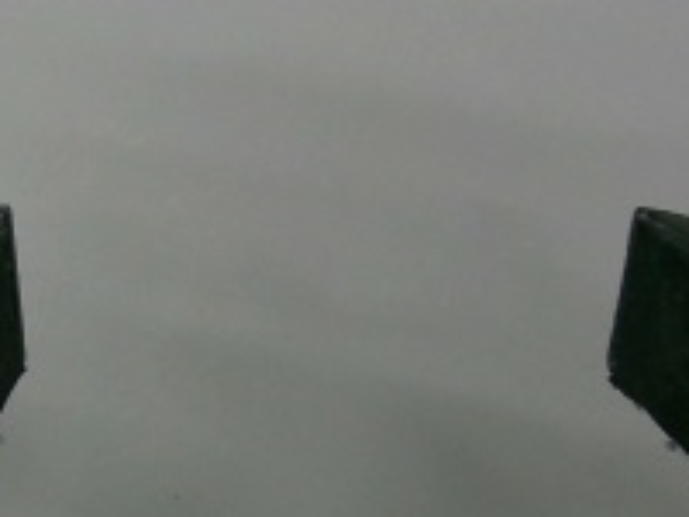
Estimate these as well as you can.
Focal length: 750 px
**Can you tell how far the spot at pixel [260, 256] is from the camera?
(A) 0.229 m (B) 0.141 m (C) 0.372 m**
B

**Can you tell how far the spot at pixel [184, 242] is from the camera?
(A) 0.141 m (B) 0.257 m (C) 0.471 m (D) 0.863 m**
A

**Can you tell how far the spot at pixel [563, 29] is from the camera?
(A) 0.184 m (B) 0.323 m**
A

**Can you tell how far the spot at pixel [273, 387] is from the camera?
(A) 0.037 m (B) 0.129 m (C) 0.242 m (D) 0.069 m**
B

